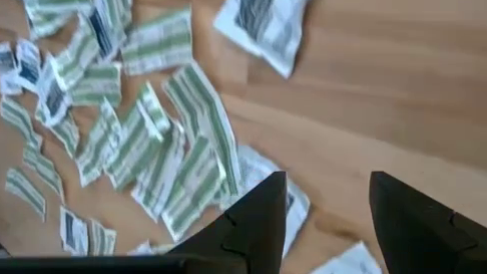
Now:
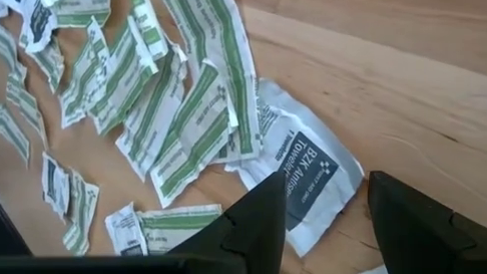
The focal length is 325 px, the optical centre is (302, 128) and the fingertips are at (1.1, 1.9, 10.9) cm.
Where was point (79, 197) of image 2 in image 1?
[98, 241]
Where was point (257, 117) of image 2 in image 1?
[239, 169]
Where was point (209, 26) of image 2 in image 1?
[199, 107]
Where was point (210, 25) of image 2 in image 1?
[200, 106]
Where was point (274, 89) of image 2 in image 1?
[248, 149]
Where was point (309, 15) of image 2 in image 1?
[266, 101]
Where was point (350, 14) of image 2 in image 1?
[292, 101]
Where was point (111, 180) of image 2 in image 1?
[127, 224]
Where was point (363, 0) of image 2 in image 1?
[298, 92]
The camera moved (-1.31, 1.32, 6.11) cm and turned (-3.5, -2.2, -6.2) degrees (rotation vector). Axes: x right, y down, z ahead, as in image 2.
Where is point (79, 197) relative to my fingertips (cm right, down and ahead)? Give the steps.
Match in image 1: (98, 241)
Lens distortion: small
Corrected for the turn = (98, 241) rotated by (3.5, 2.2, 6.2) degrees = (109, 196)
Disparity in x = 109 − 79 = 30 px
Pixels from centre = 109 − 302 = -193 px
Depth = (focal length × move right − pixels from centre × move ahead) / disparity = (325 × (-1.31) − (-193) × 6.11) / 30 = (-425.75 − (-1179.23)) / 30 = 753.48 / 30 = 25.1 cm
Right of the camera ≈ -17.5 cm
Down from the camera ≈ 5.4 cm
Offset = (right, down, depth) − fingertips = (-17.5, 5.4, 25.1) − (1.1, 1.9, 10.9) = (-18.6, 3.5, 14.2) cm
Would closing now pinch that exact spot? no
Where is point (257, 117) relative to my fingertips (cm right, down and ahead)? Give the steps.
Match in image 1: (239, 169)
Lens distortion: small
Corrected for the turn = (239, 169) rotated by (3.5, 2.2, 6.2) degrees = (249, 143)
Disparity in y = 143 − 117 = 26 px
Pixels from centre = 143 − 128 = 15 px
Depth = (focal length × move down − pixels from centre × move ahead) / disparity = (325 × 1.32 − 15 × 6.11) / 26 = (429 − 91.65) / 26 = 337.35 / 26 = 13.0 cm
Right of the camera = (x − centre x) × depth / focal length = (257 − 302) × 13.0 / 325 = -1.8 cm
Down from the camera = (y − centre y) × depth / focal length = (117 − 128) × 13.0 / 325 = -0.4 cm
Offset = (right, down, depth) − fingertips = (-1.8, -0.4, 13.0) − (1.1, 1.9, 10.9) = (-2.9, -2.3, 2.1) cm
Would closing now pinch that exact spot? no
